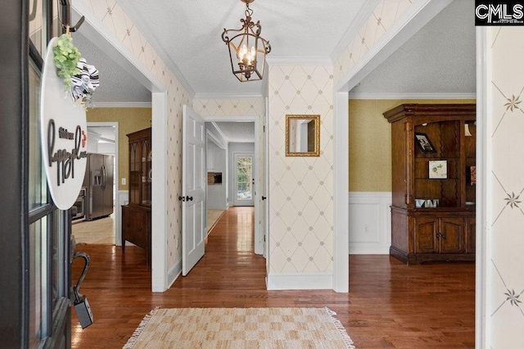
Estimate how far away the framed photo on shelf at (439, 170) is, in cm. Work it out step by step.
Edge pixels: (438, 160), (438, 179)
Physical span ≈ 25.8 cm
Apparent span = 179 - 160 = 19 px
Focal length ≈ 310 px
Depth = focal length · physical span / apparent span = 310 · 25.8 / 19 = 420.9 cm
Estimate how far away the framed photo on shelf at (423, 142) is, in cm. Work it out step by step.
Edge pixels: (417, 132), (430, 152)
Physical span ≈ 33.2 cm
Apparent span = √((430 - 417)² + (152 - 132)²) = 24 px
Depth = focal length · physical span / apparent span = 310 · 33.2 / 24 = 428.8 cm
